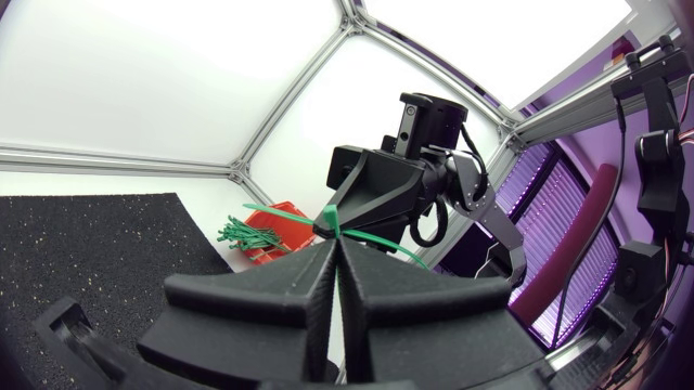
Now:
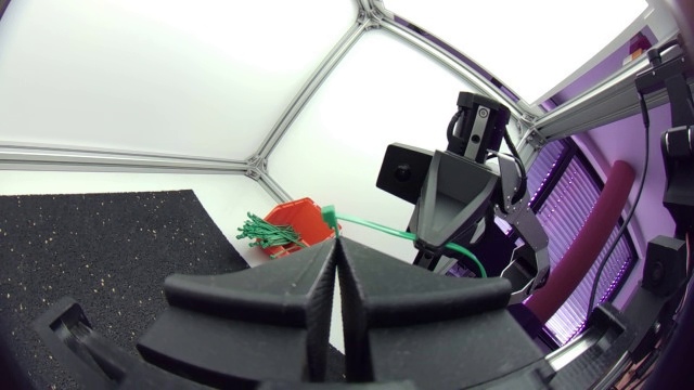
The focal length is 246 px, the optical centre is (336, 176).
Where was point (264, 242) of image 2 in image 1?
[243, 244]
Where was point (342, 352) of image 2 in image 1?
hidden
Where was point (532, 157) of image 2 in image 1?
[513, 161]
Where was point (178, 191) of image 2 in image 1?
[162, 194]
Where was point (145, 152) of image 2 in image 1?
[131, 155]
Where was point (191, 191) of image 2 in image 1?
[174, 194]
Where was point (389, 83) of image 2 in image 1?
[370, 89]
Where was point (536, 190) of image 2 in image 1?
[520, 193]
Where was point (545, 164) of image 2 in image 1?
[530, 168]
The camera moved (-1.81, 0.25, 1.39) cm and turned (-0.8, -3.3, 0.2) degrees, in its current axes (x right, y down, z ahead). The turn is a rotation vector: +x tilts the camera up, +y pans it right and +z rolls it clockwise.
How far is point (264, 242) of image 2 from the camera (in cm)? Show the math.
Same point in image 1: (243, 244)
Lens distortion: too large to triangulate
Depth ≈ 47.2 cm
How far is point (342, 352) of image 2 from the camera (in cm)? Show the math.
Same point in image 1: hidden, so can't triangulate
Depth ≈ 43.3 cm
